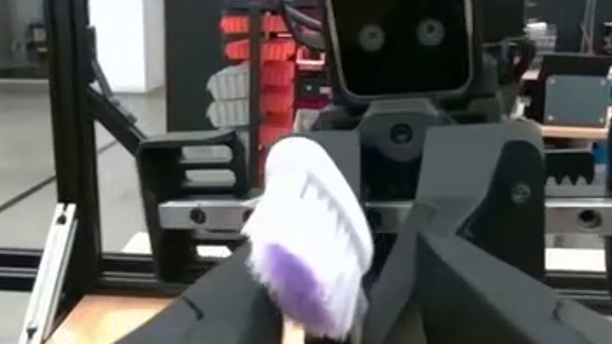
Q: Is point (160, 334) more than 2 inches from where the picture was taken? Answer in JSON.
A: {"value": true}
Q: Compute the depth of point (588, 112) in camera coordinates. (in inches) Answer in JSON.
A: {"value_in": 83.4}
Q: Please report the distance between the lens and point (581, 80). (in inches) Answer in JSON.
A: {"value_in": 82.5}
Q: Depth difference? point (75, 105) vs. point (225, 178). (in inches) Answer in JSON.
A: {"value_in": 14.4}
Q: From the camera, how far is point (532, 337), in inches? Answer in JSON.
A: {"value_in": 2.5}
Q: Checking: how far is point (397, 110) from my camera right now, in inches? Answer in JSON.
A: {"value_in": 7.1}
